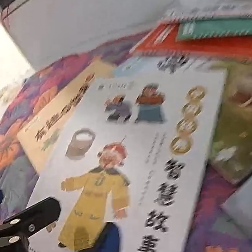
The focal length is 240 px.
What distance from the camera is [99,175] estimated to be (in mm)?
203

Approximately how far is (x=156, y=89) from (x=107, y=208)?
5.00 inches

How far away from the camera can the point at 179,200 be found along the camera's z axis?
156mm

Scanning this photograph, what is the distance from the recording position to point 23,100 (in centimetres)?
42.5

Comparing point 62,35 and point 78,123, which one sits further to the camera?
point 62,35

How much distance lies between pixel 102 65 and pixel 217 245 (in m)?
0.28

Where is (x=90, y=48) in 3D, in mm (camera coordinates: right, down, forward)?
(-76, -155, 454)

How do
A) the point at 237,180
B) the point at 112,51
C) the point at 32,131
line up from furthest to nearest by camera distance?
1. the point at 112,51
2. the point at 32,131
3. the point at 237,180

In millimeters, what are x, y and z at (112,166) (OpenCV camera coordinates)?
(-12, 34, 202)

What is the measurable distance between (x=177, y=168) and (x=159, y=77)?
116 millimetres

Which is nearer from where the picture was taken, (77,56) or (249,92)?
(249,92)

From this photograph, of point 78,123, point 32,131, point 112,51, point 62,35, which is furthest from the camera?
point 62,35

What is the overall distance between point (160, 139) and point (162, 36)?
167mm

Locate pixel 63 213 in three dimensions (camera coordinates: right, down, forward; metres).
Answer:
(-0.059, 0.074, 0.196)

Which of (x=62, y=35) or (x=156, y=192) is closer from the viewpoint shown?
(x=156, y=192)

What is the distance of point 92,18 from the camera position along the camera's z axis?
503 millimetres

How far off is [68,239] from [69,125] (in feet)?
0.44

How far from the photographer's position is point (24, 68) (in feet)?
2.17

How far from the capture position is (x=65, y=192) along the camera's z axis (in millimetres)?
210

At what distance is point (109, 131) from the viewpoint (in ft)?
0.76

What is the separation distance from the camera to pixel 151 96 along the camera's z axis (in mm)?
235

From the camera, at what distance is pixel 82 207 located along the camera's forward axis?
191 millimetres

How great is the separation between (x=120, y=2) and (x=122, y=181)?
41.1 centimetres
